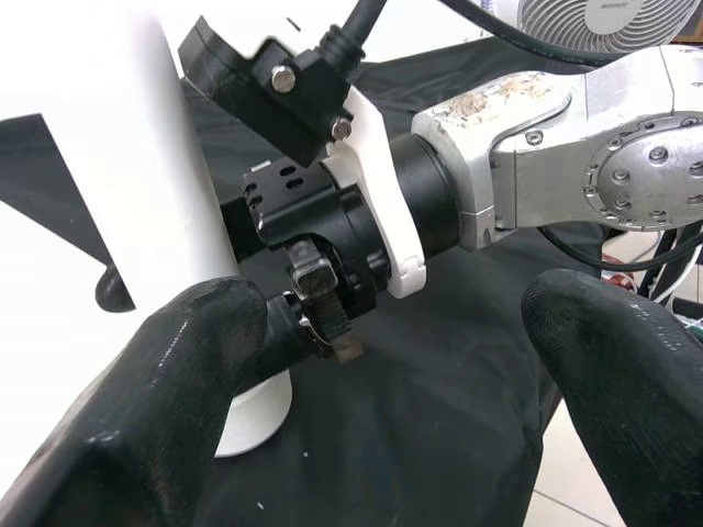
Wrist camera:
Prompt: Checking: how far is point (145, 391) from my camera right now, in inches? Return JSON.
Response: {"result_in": 2.4}

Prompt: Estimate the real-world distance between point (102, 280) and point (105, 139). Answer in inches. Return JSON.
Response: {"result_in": 2.5}

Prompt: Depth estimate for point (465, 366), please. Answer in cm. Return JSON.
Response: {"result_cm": 23.4}

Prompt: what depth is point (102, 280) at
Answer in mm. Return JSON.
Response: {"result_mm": 163}

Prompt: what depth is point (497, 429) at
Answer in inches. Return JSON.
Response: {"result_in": 8.1}

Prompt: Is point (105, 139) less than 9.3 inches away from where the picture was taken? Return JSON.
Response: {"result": true}

